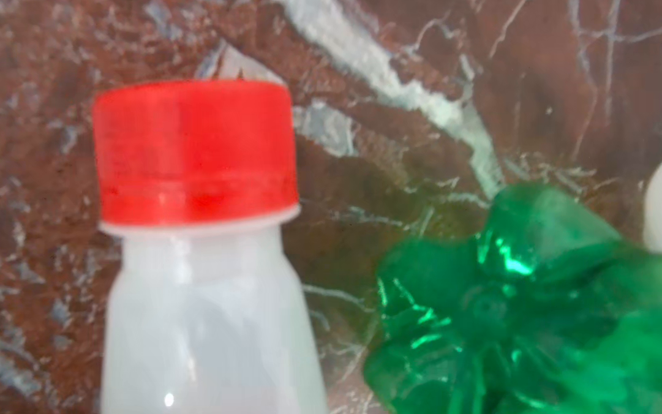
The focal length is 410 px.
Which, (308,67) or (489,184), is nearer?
(308,67)

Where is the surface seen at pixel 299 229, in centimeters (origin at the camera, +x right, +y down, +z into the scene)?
(-0.8, 0.5, 9.2)

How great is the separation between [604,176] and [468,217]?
0.151 ft

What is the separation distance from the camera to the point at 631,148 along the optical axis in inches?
5.41

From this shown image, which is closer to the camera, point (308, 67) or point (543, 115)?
point (308, 67)

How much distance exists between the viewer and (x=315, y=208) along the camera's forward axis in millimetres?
93

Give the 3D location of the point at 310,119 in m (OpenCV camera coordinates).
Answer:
(-0.005, -0.017, 0.087)

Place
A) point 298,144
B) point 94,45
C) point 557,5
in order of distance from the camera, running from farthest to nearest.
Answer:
point 557,5 → point 298,144 → point 94,45

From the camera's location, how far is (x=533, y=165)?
121mm

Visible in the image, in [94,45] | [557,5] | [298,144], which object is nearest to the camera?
[94,45]

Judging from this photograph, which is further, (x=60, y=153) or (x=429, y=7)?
(x=429, y=7)

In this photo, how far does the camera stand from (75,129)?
6.6 cm

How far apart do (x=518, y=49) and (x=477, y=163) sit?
0.025m

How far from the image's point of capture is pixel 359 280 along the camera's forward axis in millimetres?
104

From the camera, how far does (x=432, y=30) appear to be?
0.316 feet

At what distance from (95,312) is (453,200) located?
0.087 metres

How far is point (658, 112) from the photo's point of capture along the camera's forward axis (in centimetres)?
13.9

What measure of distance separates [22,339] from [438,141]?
0.098 metres

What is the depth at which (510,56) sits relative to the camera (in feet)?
0.355

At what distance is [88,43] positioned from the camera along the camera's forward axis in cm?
6.4

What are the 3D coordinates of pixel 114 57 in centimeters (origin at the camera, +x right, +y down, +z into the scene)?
(-3.7, -2.4, 6.6)

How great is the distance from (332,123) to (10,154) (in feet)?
0.202

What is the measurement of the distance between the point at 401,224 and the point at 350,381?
41mm
